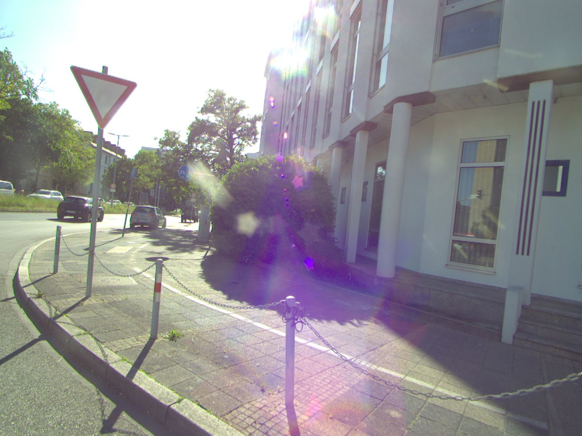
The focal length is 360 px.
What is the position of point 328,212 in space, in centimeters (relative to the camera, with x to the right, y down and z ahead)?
(106, -15, 1019)

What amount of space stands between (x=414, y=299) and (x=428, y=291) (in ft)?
1.01

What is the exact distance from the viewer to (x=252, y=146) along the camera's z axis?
31.4 m

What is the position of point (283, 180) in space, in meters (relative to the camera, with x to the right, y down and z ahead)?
(-0.21, -0.97, 9.63)

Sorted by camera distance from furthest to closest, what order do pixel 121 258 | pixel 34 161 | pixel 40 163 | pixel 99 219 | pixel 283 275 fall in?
pixel 40 163, pixel 34 161, pixel 99 219, pixel 121 258, pixel 283 275

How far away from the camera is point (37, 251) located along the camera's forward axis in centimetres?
985

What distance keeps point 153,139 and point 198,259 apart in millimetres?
20746

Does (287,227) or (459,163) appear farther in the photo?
(287,227)

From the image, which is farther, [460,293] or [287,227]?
[287,227]

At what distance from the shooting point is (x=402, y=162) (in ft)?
24.0

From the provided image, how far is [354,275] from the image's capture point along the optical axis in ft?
28.1

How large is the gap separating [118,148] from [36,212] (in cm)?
1926

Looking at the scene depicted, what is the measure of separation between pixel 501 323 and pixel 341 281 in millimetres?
3420

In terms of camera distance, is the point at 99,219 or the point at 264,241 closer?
the point at 264,241

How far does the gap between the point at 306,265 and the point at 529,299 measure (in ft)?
17.4

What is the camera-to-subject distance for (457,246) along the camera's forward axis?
791cm

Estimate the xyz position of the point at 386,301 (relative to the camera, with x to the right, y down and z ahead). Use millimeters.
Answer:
(1786, 1495, 6665)

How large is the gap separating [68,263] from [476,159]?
31.1 ft

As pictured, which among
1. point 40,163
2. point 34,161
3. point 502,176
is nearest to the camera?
point 502,176

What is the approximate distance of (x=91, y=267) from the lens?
7.91m

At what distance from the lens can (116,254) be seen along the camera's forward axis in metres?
10.4

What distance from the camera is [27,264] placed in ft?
26.0

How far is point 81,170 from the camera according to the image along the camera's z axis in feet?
222
